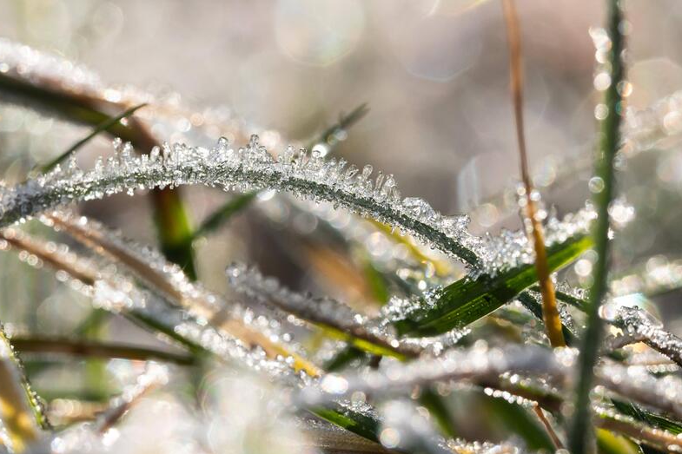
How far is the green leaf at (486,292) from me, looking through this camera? 0.11 metres
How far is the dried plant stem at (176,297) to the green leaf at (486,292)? 0.04 metres
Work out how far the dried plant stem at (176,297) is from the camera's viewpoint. 0.13 metres
